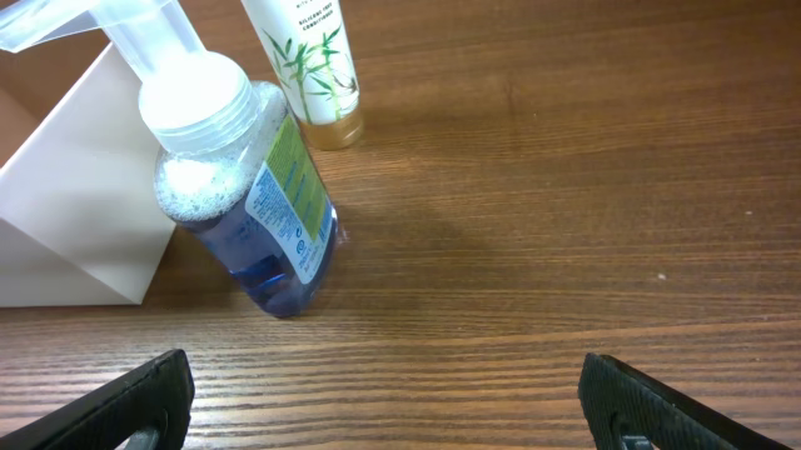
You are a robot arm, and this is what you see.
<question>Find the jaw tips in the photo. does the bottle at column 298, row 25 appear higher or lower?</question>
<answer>Higher</answer>
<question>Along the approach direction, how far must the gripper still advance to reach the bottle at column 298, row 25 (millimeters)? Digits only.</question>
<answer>187</answer>
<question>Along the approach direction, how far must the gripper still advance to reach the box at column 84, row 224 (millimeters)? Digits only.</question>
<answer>110</answer>
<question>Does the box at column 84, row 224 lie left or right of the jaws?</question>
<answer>left</answer>
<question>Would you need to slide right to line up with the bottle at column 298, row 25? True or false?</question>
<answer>False</answer>
